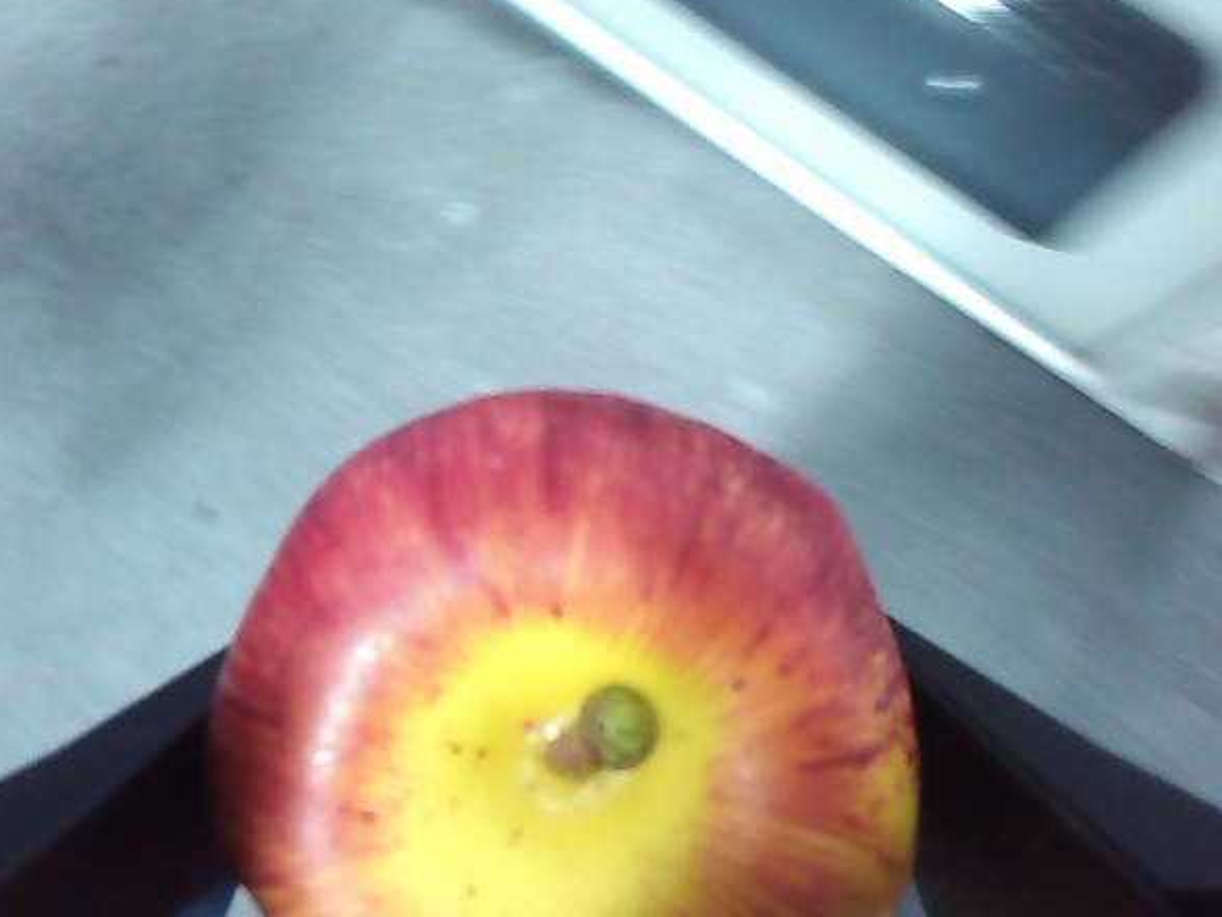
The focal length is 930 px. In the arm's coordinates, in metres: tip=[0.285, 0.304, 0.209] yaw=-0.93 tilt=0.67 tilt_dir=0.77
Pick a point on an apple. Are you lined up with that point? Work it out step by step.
Apple: at (568, 701)
Spot straight below the gripper: (581, 640)
Error right in the image ≈ 0.003 m
Error up in the image ≈ -0.007 m
Image right, in the arm's axes = (cos(yaw), sin(yaw)) = (cos(-0.93), sin(-0.93)) = (0.598, -0.802)
Image up, in the arm's axes = (-sin(yaw), cos(yaw)) = (0.802, 0.598)
Move = error right * image right + error up * image up = 0.003 * (0.598, -0.802) + (-0.007) * (0.802, 0.598) = (-0.004, -0.007) m
Target = tip + move = (0.285, 0.304) + (-0.004, -0.007) = (0.281, 0.297) m
Distance to move = sqrt((-0.004)^2 + (-0.007)^2) = 0.008 m
Lined up (within 0.02 m)? 0.008 < 0.02, so yes
